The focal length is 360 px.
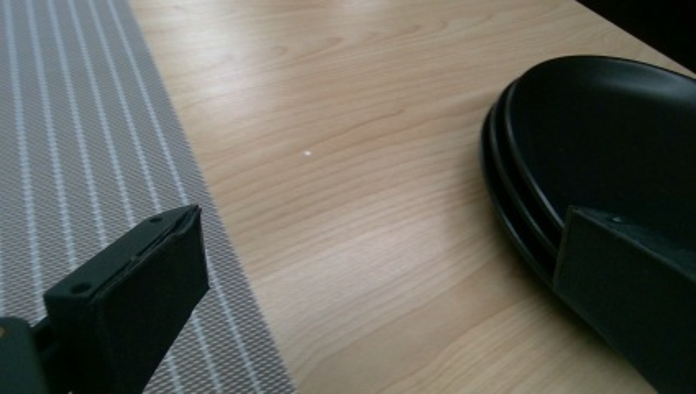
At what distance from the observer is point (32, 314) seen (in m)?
0.139

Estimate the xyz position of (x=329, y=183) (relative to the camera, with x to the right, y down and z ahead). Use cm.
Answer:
(-1.1, -0.8, 20.3)

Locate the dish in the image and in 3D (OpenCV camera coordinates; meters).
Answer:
[599, 132], at (0.156, -0.041, 0.220)

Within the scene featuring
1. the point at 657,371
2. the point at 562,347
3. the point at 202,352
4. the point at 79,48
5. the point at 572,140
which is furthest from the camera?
the point at 79,48

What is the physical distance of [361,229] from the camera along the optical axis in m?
0.189

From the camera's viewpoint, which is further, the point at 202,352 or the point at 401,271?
the point at 401,271

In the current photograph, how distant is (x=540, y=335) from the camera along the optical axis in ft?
0.557

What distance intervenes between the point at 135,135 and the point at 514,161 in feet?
0.672

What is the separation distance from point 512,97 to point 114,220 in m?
0.220

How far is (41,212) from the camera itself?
0.539 feet

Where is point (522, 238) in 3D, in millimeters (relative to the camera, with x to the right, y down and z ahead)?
(83, 20, 168)

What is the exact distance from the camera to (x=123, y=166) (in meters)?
0.187

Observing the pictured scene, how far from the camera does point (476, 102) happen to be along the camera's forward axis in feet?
0.901

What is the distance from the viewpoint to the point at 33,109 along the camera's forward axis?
0.655ft

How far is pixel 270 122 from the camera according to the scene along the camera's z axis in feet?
0.737

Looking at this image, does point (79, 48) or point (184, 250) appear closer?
point (184, 250)

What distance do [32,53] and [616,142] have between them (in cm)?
37.2
